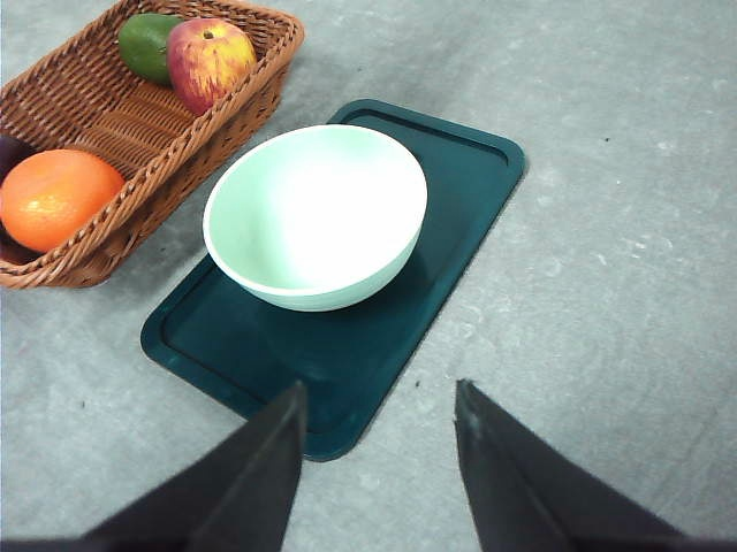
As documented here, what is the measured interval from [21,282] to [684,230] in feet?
1.340

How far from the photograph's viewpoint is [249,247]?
1.080 ft

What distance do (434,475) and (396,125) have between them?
273mm

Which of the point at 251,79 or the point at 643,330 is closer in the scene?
the point at 643,330

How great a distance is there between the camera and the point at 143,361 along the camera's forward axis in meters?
0.334

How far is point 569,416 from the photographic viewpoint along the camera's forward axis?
0.284 m

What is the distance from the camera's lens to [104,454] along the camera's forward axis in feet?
0.992

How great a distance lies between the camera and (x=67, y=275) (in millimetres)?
336

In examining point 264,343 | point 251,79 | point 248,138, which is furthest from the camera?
point 248,138

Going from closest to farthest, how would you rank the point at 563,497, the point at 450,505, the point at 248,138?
the point at 563,497 → the point at 450,505 → the point at 248,138

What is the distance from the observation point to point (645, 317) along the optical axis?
31.0cm

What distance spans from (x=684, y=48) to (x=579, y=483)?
48.2 centimetres

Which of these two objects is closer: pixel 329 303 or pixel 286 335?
pixel 329 303

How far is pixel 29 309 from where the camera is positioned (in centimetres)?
36.7

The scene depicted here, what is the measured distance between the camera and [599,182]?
371mm

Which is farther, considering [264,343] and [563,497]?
[264,343]

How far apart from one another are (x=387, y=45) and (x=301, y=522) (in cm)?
41.2

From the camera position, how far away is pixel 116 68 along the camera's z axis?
0.464 m

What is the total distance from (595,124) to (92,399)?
0.402m

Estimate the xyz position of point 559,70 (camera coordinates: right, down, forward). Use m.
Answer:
(0.153, -0.173, 0.443)

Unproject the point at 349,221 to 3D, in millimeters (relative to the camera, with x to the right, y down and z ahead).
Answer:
(-20, -37, 356)

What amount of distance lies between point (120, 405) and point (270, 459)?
0.270 meters

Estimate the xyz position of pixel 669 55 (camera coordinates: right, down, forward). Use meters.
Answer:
(0.244, -0.184, 0.438)
